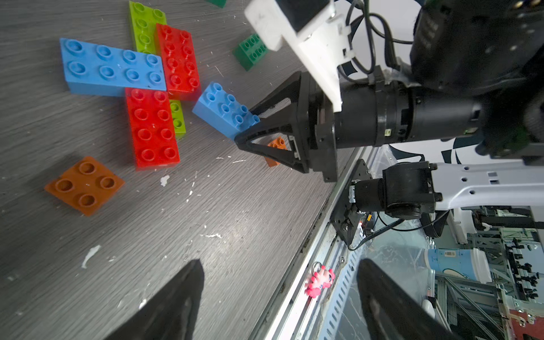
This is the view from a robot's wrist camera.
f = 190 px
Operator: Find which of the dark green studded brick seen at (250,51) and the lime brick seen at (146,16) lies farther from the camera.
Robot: The dark green studded brick, it's more distant.
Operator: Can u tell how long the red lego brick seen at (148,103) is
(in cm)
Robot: Maybe 6.6 cm.
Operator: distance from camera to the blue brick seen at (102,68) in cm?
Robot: The depth is 14.8 cm.
